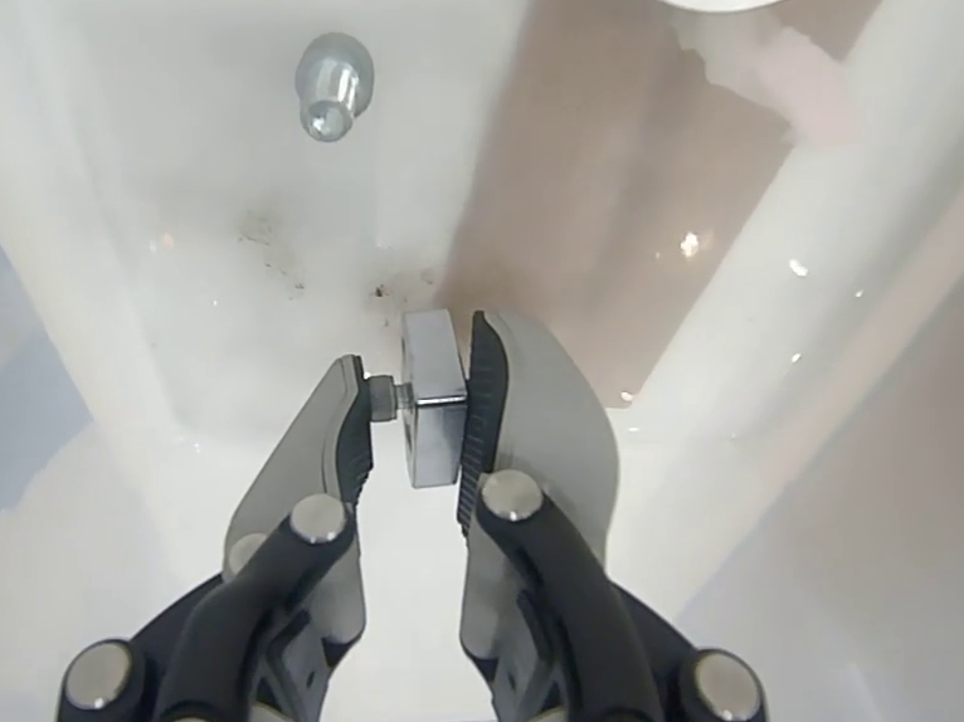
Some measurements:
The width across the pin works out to 1.3 cm.
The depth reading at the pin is 9.8 cm.
